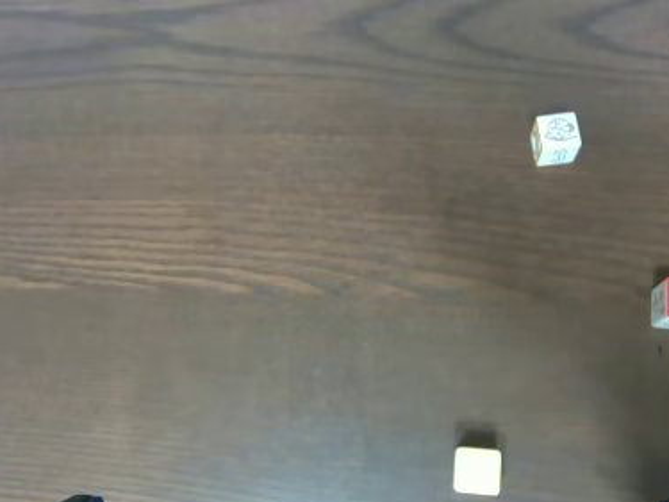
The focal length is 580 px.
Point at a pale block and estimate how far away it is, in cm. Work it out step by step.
Location: (477, 461)
Endpoints: (454, 471), (500, 471)
Span in pixels = 500 - 454 = 46 px
Actual span ≈ 3.1 cm
Depth = focal length * actual span / span in pixels = 580 * 3.1 / 46 = 39.1 cm
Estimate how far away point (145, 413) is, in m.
0.454
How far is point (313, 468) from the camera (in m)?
0.433
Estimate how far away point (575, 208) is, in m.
0.462
